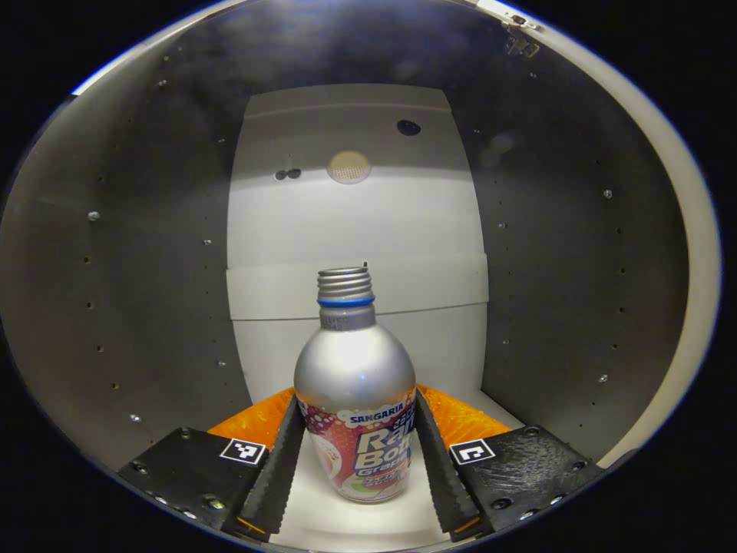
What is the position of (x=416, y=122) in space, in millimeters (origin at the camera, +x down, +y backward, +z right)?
(-285, -321, 79)

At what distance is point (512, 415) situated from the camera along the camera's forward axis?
0.764 ft

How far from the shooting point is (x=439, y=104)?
12.80 inches

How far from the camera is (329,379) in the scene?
96mm

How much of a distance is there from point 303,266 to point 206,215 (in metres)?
0.14

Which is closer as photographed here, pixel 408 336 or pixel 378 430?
pixel 378 430

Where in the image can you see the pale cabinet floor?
[306, 522]

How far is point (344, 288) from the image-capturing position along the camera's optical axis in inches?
4.29

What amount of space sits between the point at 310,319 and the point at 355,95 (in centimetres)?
41.9

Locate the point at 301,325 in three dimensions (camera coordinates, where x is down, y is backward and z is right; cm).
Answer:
(7.1, -30.2, -8.7)

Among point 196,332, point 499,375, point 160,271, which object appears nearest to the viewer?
point 160,271

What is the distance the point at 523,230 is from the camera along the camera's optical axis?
22.7cm

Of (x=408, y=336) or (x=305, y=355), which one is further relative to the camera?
(x=408, y=336)

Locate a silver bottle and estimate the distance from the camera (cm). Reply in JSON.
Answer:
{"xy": [355, 399], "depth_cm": 9.2}

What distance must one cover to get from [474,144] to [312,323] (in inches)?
14.57

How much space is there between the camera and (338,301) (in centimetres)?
10.7

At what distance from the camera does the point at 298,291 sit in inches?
11.89

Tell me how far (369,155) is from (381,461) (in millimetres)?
379

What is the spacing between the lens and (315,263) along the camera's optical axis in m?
0.30
